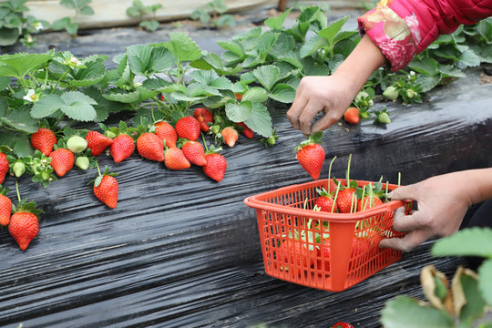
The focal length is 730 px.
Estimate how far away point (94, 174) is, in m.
1.020
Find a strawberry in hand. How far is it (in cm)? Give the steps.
Location: (312, 155)
Edges: (311, 135), (313, 179)
Span in the image = √((313 - 311)² + (179 - 135)²) = 44 px
Physical span ≈ 6.4 cm
Depth = focal length × physical span / span in the image = 730 × 6.4 / 44 = 106.2 cm
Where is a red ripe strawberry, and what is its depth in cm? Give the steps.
Location: (24, 228)
Edges: (23, 250), (24, 211)
Span in the image = √((24 - 23)² + (250 - 211)²) = 39 px
Physical span ≈ 4.9 cm
Depth = focal length × physical span / span in the image = 730 × 4.9 / 39 = 91.7 cm
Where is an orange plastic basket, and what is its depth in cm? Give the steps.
Location: (322, 237)
Edges: (259, 226), (401, 253)
Span in the image = √((401 - 259)² + (253 - 226)²) = 145 px
Physical span ≈ 19.0 cm
Depth = focal length × physical span / span in the image = 730 × 19.0 / 145 = 95.7 cm
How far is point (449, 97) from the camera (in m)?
1.304
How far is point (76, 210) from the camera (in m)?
0.992
